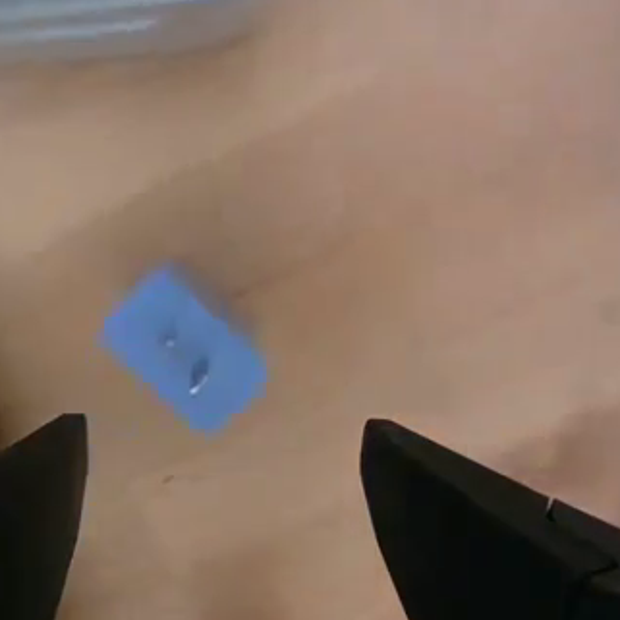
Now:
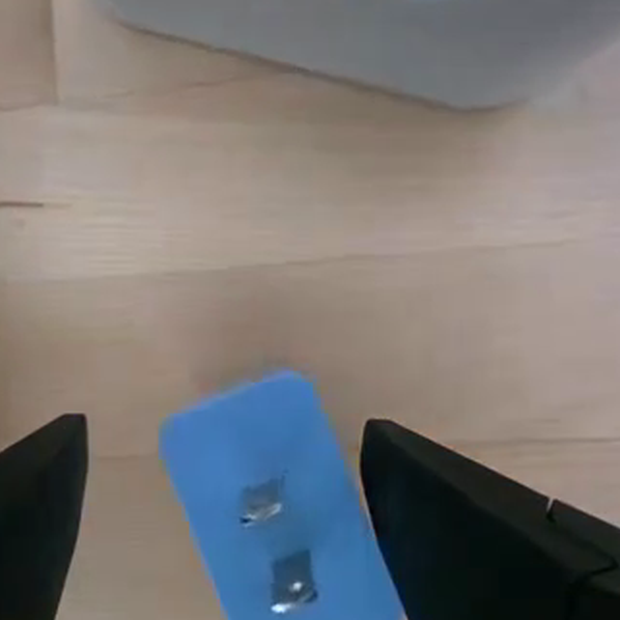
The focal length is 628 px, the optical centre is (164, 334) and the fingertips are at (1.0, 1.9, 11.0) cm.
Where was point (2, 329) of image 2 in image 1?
out of view
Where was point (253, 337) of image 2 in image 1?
[139, 249]
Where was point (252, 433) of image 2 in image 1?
[155, 311]
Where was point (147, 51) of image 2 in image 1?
out of view
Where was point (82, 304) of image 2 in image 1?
[22, 271]
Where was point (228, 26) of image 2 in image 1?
[39, 45]
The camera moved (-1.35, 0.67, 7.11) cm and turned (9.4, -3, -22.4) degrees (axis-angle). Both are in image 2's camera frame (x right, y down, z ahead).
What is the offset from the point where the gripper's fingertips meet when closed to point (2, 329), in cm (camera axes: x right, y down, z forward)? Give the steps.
Same point in image 1: out of view, so can't triangulate
Estimated depth ≈ 16.2 cm
Right of the camera = (x − centre x) × depth / focal length = (2 − 164) × 16.2 / 628 = -4.2 cm
Down from the camera = (y − centre y) × depth / focal length = (329 − 334) × 16.2 / 628 = -0.1 cm
Offset = (right, down, depth) − fingertips = (-4.2, -0.1, 16.2) − (1.0, 1.9, 11.0) = (-5.2, -2.0, 5.2) cm
Between the fingers? no
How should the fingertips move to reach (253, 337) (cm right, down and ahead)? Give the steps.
Same point in image 1: (139, 249)
Lens distortion: small
Corrected for the turn = (139, 249) rotated by (-9.4, 3, 22.4) degrees = (185, 353)
Parallax in x = 185 − 253 = -68 px
Pixels from centre = 185 − 164 = 21 px
Depth = (focal length × move right − pixels from centre × move ahead) / parallax = (628 × (-1.35) − 21 × 7.11) / (-68) = (-847.8 − 149.31) / (-68) = -997.11 / (-68) = 14.7 cm
Right of the camera = (x − centre x) × depth / focal length = (253 − 164) × 14.7 / 628 = 2.1 cm
Down from the camera = (y − centre y) × depth / focal length = (337 − 334) × 14.7 / 628 = 0.1 cm
Offset = (right, down, depth) − fingertips = (2.1, 0.1, 14.7) − (1.0, 1.9, 11.0) = (1.1, -1.8, 3.7) cm
Between the fingers? no
